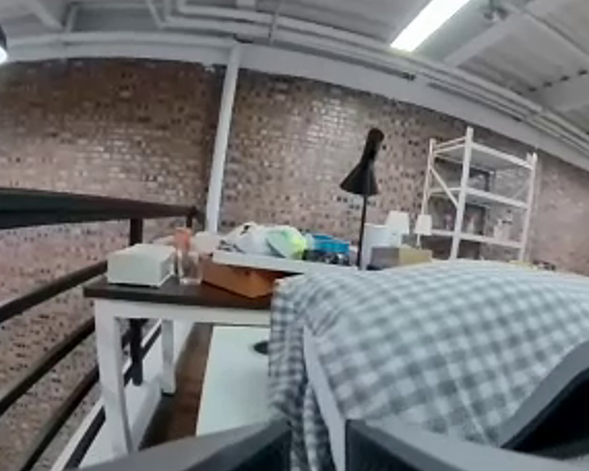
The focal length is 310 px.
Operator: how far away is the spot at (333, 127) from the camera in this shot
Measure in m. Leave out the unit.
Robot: 3.075
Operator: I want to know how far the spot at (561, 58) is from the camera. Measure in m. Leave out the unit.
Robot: 2.375
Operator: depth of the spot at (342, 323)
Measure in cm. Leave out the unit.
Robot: 25.7
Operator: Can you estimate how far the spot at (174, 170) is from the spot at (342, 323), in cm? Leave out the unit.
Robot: 294.8
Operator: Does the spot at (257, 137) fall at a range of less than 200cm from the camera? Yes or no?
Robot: No.
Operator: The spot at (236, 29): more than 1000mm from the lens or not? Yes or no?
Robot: Yes.
